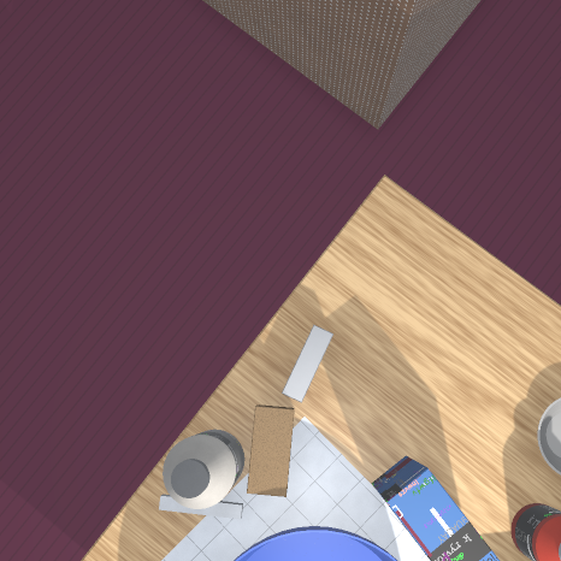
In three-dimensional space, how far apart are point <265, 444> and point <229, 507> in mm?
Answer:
95
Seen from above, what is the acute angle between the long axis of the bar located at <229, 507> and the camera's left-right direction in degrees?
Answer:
7
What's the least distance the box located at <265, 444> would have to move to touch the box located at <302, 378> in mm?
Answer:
8
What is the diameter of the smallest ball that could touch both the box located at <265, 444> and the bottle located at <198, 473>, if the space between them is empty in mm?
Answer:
9
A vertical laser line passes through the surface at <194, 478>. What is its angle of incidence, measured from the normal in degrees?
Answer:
0
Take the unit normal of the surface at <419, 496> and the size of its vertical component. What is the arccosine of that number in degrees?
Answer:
0
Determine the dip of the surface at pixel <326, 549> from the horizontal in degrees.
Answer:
0
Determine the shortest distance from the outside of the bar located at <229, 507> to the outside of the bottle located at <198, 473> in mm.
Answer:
9
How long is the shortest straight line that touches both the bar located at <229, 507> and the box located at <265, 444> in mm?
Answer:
20
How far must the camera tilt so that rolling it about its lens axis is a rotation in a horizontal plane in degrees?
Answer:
9
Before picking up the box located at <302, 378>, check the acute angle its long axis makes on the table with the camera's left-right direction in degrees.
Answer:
65
